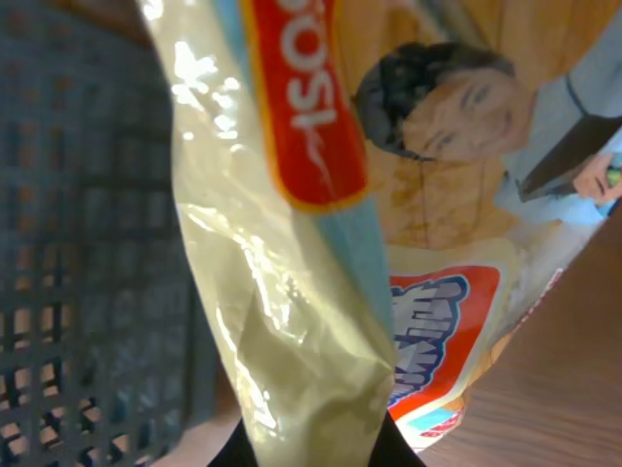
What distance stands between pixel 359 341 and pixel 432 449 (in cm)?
23.0

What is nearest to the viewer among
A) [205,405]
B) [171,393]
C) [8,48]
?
[8,48]

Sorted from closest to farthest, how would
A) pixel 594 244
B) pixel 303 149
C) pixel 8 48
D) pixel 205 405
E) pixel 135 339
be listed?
pixel 303 149, pixel 594 244, pixel 8 48, pixel 135 339, pixel 205 405

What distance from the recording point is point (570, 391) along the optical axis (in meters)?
0.205

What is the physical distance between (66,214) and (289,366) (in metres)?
0.253

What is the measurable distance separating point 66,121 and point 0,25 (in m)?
0.057

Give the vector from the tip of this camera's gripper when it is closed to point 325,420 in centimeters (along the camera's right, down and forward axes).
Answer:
(0.1, -0.5, -3.0)

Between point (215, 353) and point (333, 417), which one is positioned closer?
point (333, 417)

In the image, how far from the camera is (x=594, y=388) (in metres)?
0.199

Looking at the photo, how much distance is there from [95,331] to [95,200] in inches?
3.54

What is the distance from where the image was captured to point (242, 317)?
0.236ft

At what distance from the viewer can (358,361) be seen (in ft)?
0.221

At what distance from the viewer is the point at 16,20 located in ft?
0.795

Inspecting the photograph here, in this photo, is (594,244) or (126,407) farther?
(126,407)

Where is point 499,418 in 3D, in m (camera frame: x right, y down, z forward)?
(0.104, 0.102, 0.228)

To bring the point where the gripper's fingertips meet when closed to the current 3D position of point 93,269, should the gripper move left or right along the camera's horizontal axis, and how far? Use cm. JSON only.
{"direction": "left", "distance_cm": 14.8}

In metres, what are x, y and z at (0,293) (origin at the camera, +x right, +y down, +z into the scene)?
(-0.179, 0.035, 0.245)

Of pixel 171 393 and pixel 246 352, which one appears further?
pixel 171 393

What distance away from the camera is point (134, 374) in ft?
1.048

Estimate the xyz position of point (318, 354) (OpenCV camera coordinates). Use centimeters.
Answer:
(0.1, 2.0, 6.9)

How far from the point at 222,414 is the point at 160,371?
3.60 inches

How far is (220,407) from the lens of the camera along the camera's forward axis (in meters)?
0.398

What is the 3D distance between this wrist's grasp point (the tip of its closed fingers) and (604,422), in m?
0.181

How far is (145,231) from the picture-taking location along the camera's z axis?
1.032 feet

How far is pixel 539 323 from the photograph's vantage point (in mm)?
215

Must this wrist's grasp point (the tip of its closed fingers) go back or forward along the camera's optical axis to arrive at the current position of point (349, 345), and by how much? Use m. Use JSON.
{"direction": "back", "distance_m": 0.028}

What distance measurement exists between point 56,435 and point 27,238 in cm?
13.3
